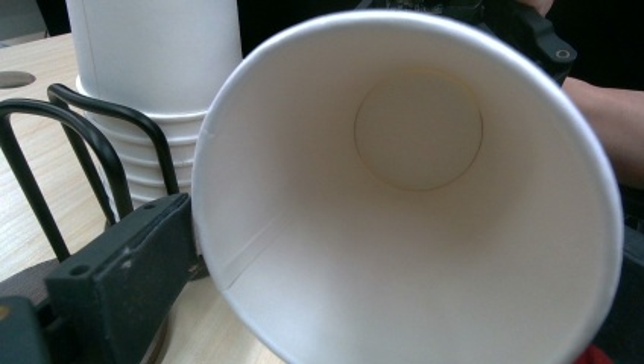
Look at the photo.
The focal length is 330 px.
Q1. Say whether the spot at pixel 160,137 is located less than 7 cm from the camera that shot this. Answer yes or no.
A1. no

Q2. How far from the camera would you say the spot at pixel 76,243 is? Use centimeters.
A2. 24 cm

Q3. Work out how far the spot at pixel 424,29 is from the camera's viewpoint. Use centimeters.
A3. 6 cm

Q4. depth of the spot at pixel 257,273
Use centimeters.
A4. 10 cm

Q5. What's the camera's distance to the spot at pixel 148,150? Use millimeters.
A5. 169 mm

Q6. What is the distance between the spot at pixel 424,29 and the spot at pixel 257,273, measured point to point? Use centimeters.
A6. 8 cm

